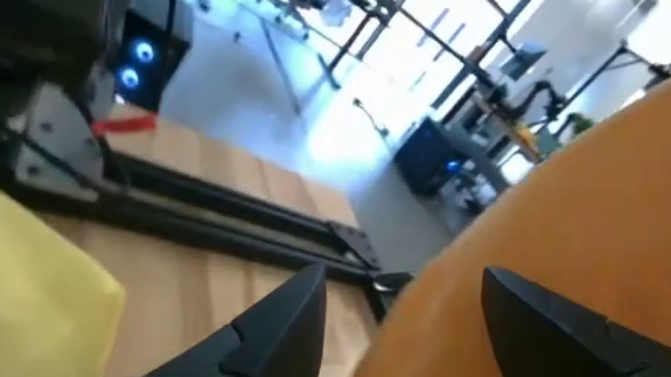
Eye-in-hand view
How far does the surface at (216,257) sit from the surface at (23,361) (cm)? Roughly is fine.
Just about 17 centimeters.
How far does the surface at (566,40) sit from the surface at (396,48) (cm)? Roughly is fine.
Just about 157 centimeters.
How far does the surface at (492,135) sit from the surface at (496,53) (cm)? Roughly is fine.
Just about 101 centimeters.
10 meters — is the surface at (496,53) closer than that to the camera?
Yes.
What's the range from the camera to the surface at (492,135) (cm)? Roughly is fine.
That's 356 centimeters.
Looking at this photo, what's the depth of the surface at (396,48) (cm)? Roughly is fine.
Roughly 446 centimeters.
